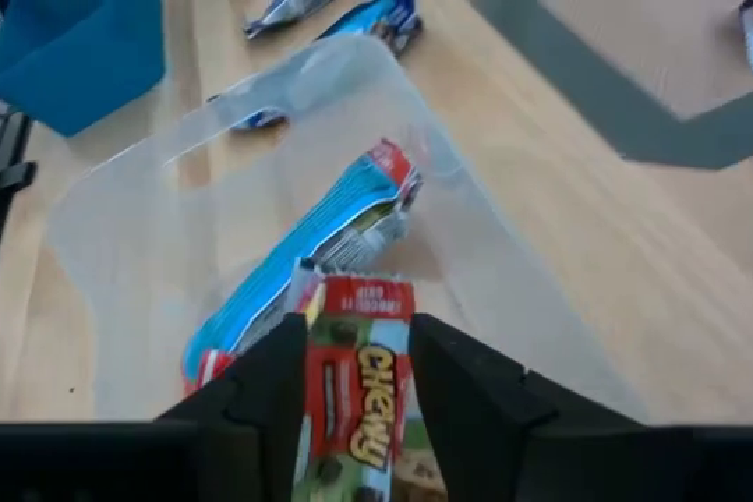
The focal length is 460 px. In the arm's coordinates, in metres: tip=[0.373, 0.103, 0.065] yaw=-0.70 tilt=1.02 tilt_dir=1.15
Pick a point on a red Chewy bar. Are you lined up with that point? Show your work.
Red Chewy bar: at (352, 391)
Going straight down, the gripper lands at: (363, 335)
Gap right in the picture ≈ -0.003 m
Gap up in the picture ≈ -0.013 m
Picture right, in the arm's axes = (cos(yaw), sin(yaw)) = (cos(-0.70), sin(-0.70)) = (0.765, -0.644)
Picture up, in the arm's axes = (-sin(yaw), cos(yaw)) = (0.644, 0.765)
Move = gap right × picture right + gap up × picture up = -0.003 × (0.765, -0.644) + (-0.013) × (0.644, 0.765) = (-0.011, -0.008) m
Goal = tip + move = (0.373, 0.103) + (-0.011, -0.008) = (0.362, 0.095) m
Length of the move = √((-0.011)² + (-0.008)²) = 0.014 m
Lined up (within 0.02 m)? 0.014 < 0.02, so yes
